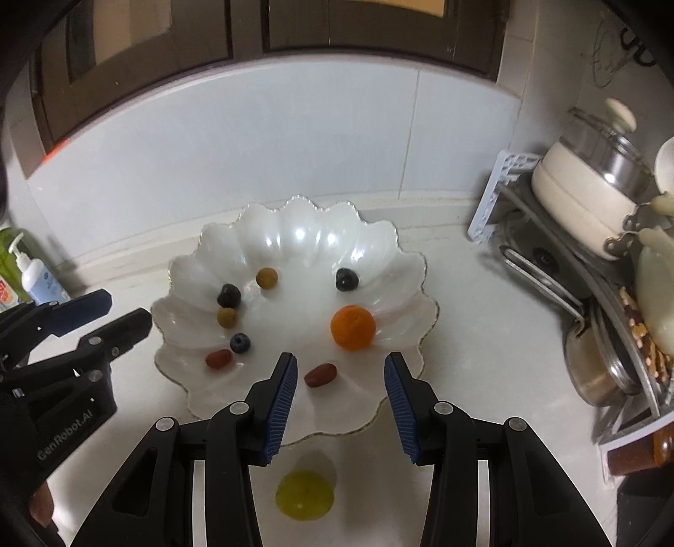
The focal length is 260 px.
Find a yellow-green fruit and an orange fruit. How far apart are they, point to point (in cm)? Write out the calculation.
Yellow-green fruit: at (305, 496), depth ≈ 15.0 cm
Orange fruit: at (352, 325), depth ≈ 24.9 cm
Gap in the image plane ≈ 12.9 cm
Depth gap = 24.9 − 15.0 = 9.9 cm
Distance = √(gap in the image plane² + depth gap²) = √(12.9² + 9.9²) = 16.3 cm
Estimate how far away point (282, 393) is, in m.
0.091
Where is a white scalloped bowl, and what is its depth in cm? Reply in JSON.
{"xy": [303, 240], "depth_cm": 33.1}
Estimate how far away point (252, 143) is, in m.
0.258
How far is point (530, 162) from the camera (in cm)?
26.7
